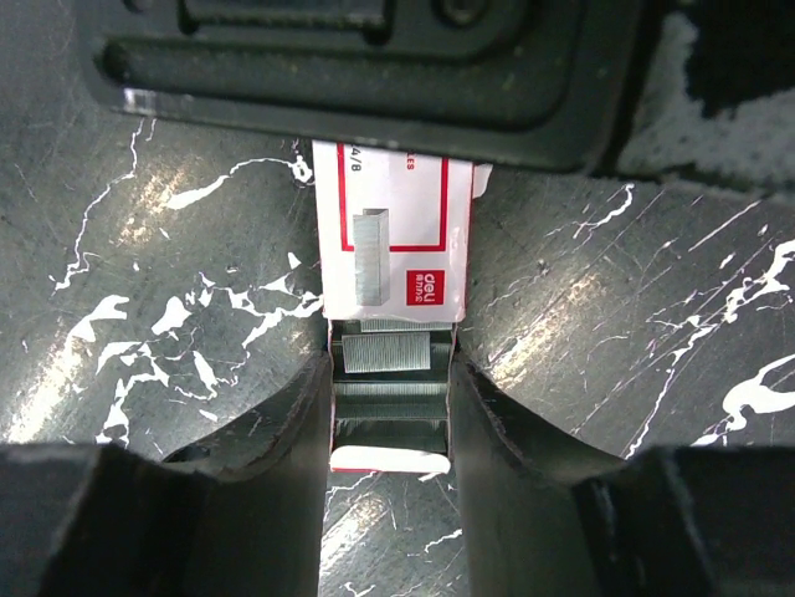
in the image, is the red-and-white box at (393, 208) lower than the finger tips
No.
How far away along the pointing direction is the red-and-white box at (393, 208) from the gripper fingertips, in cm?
Estimated 1.4 cm.
